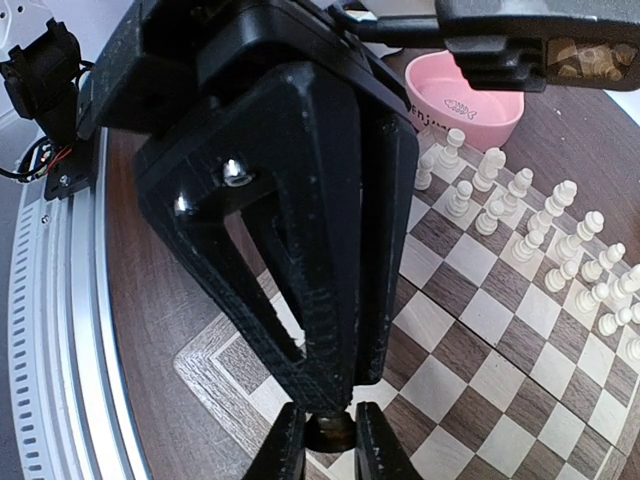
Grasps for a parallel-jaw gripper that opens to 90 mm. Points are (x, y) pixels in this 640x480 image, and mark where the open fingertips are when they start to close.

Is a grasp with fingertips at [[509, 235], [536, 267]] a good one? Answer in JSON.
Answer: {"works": true}

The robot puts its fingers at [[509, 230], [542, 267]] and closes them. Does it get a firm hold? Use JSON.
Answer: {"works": true}

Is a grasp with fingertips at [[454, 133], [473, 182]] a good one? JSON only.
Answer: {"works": false, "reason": "blocked"}

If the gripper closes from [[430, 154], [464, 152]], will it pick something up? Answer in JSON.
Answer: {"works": true}

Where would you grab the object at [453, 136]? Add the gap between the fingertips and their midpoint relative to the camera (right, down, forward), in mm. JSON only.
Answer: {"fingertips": [[428, 147], [469, 163]], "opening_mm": 35, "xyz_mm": [100, -65, 255]}

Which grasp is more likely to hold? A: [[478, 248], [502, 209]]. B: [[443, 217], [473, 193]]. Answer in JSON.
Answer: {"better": "B", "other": "misses"}

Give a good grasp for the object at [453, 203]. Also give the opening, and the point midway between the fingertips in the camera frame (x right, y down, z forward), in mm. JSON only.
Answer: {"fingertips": [[443, 191], [471, 219]], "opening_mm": 30, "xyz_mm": [96, -23, 232]}

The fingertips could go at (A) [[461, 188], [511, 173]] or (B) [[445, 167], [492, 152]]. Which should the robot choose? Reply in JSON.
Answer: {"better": "A", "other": "slips"}

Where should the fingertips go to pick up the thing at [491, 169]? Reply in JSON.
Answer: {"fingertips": [[462, 188], [506, 168]]}

